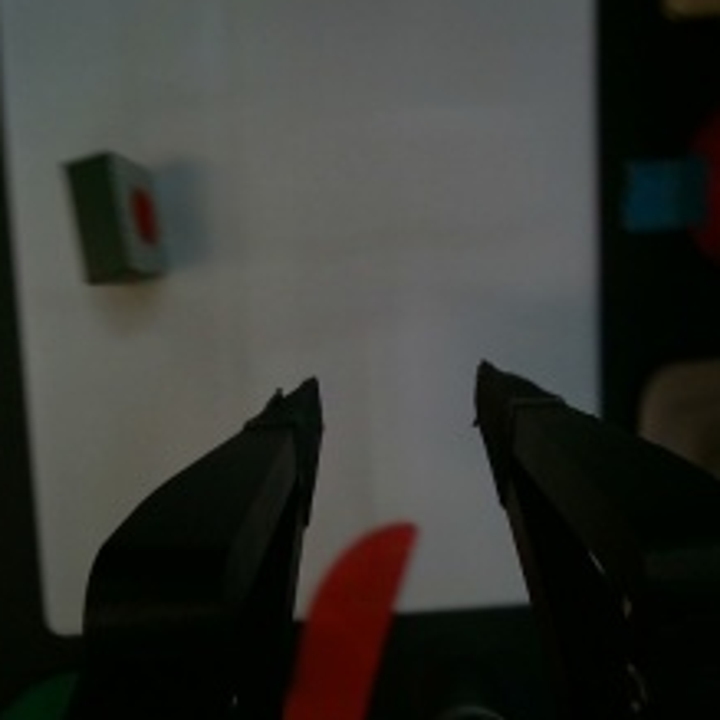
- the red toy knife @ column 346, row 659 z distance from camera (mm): 254
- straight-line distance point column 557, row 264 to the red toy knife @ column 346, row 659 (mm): 175
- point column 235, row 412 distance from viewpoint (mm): 246
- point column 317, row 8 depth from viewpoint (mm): 229
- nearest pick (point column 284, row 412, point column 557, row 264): point column 284, row 412
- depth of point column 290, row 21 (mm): 230
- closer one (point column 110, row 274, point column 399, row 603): point column 110, row 274
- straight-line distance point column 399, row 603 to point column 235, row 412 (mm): 105
